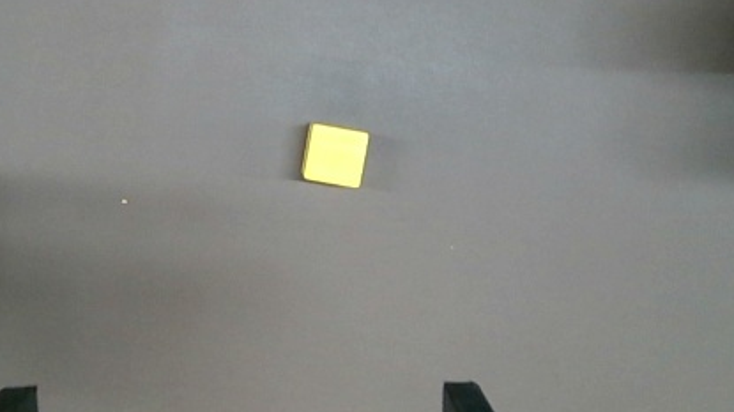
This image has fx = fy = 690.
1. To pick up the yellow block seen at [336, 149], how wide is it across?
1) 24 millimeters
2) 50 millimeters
2
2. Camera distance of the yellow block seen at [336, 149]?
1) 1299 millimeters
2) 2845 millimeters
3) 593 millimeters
3
